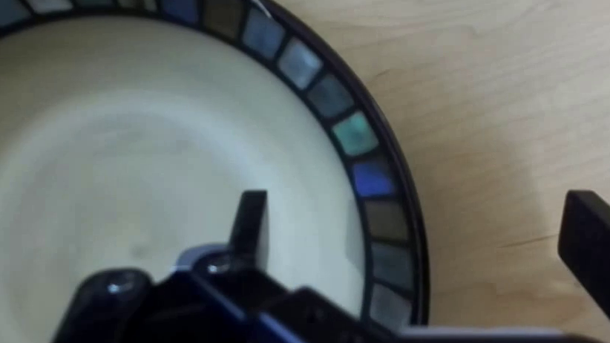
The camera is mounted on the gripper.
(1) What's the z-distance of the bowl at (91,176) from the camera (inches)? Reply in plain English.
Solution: The camera is 8 in from the bowl at (91,176).
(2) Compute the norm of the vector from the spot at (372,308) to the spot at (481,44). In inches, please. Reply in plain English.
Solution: About 4 in apart.
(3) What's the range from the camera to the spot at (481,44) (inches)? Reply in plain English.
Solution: I'd estimate 8 in.
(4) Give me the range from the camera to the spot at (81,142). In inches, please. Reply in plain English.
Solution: It's roughly 8 in from the lens.
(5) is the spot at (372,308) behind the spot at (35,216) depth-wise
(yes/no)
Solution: no
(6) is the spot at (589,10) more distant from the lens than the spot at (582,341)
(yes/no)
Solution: yes
